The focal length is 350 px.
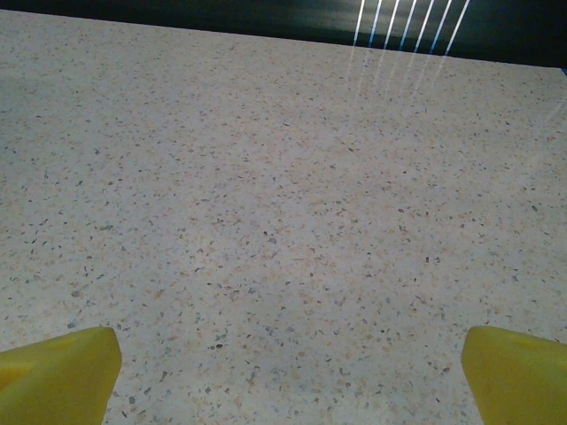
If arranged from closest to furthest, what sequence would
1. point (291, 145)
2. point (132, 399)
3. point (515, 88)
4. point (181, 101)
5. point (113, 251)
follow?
1. point (132, 399)
2. point (113, 251)
3. point (291, 145)
4. point (181, 101)
5. point (515, 88)

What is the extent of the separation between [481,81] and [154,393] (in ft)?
1.33

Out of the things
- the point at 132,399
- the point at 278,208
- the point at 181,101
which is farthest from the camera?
the point at 181,101

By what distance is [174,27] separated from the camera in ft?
1.38

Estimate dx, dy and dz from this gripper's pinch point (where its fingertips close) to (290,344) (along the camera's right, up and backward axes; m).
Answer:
(0.001, -0.030, -0.081)

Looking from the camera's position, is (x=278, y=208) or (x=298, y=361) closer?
(x=298, y=361)

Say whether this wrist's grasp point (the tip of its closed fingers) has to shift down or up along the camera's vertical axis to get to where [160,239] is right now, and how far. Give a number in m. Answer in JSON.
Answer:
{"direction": "up", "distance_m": 0.021}

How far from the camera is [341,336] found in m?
0.18

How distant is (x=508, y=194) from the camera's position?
0.26m

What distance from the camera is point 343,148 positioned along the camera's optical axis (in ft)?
0.90

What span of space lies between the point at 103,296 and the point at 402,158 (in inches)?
8.92

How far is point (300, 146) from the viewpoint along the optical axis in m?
0.27

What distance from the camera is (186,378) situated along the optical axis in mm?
160

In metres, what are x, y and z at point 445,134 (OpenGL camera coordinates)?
(0.139, 0.071, -0.298)

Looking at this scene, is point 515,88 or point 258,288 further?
point 515,88

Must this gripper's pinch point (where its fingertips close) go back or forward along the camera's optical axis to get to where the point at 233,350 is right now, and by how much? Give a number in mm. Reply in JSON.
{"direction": "forward", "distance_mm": 77}

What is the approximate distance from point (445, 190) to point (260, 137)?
146 millimetres

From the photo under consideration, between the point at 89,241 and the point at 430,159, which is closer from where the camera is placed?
the point at 89,241

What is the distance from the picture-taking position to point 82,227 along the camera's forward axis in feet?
0.69

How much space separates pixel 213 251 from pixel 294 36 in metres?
0.32

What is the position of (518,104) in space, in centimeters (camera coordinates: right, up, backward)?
(23.2, 11.1, -34.0)

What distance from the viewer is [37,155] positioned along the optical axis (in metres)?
0.25

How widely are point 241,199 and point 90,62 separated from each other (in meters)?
0.23

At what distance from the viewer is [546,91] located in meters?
0.36

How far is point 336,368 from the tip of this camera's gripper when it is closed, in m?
0.09

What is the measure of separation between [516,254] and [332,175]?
5.12 inches

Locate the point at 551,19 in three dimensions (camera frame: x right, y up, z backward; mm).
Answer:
(296, 219, -382)
